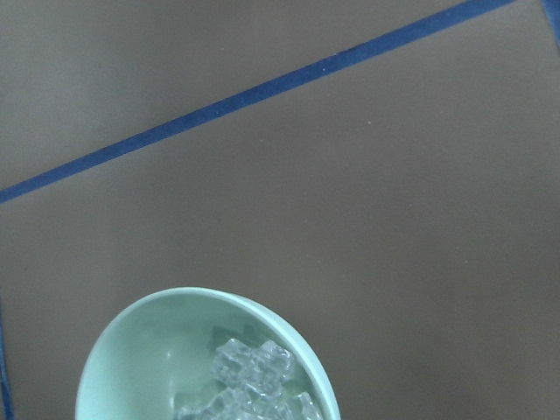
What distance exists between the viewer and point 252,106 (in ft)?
0.810

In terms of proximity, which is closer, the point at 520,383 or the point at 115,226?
the point at 520,383

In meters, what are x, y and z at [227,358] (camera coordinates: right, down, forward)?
(-0.029, 0.082, 0.222)

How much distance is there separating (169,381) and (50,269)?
0.451 ft

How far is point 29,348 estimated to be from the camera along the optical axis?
0.977 feet

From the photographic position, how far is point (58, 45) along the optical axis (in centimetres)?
30.8

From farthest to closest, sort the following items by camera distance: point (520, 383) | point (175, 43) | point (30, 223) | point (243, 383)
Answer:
point (30, 223), point (175, 43), point (243, 383), point (520, 383)

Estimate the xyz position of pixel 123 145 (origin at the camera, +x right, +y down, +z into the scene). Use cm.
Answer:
(-10.9, -4.4, 27.9)

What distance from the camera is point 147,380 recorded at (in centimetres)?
22.1

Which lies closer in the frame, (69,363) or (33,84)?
(69,363)

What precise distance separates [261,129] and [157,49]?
0.325ft

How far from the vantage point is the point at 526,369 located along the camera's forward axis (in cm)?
18.9

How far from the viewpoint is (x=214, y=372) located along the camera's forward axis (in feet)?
0.736

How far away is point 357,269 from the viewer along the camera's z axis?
219 millimetres

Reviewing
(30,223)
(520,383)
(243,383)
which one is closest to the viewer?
(520,383)

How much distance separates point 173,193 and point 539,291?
21.0cm

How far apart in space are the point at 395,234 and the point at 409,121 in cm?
6.1

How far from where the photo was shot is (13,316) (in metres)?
0.305

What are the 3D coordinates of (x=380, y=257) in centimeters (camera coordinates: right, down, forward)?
(5.3, 2.6, 21.5)

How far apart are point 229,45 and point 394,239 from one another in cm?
15.7

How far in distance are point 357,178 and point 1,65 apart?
30.8cm

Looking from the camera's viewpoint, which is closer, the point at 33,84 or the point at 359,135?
the point at 359,135

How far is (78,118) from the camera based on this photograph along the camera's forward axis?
0.296 metres
